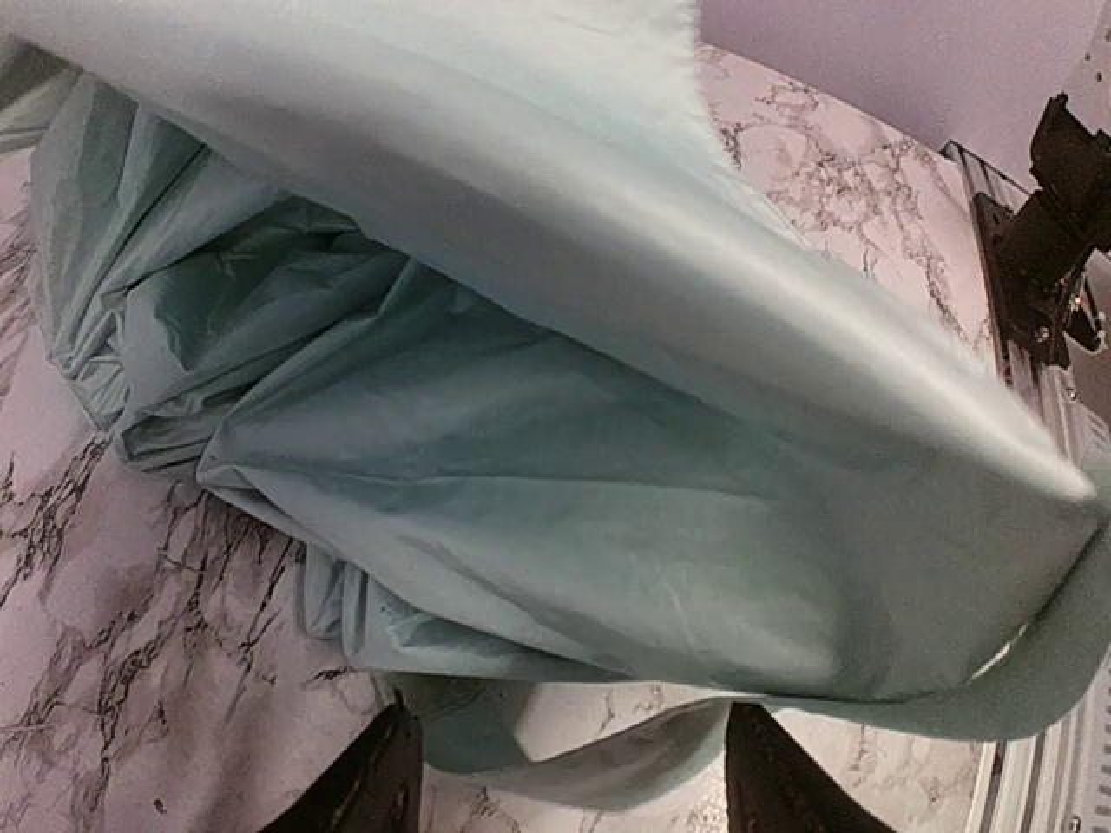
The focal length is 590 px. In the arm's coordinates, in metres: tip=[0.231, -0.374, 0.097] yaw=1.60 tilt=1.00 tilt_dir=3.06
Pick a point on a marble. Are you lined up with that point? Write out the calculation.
Marble: pixel (170, 701)
Spot straight below the gripper: (525, 742)
Offset right in the picture ~ -0.120 m
Offset up in the picture ~ -0.001 m
Picture right, in the arm's axes = (cos(yaw), sin(yaw)) = (cos(1.60), sin(1.60)) = (-0.029, 1.000)
Picture up, in the arm's axes = (-sin(yaw), cos(yaw)) = (-1.000, -0.029)
Move = offset right * picture right + offset up * picture up = -0.120 * (-0.029, 1.000) + (-0.001) * (-1.000, -0.029) = (0.004, -0.120) m
New position = tip + move = (0.231, -0.374) + (0.004, -0.120) = (0.235, -0.494) m
Distance to move = sqrt(0.004**2 + (-0.120)**2) = 0.120 m
Lined up (within 0.02 m)? 0.120 >= 0.02, so no
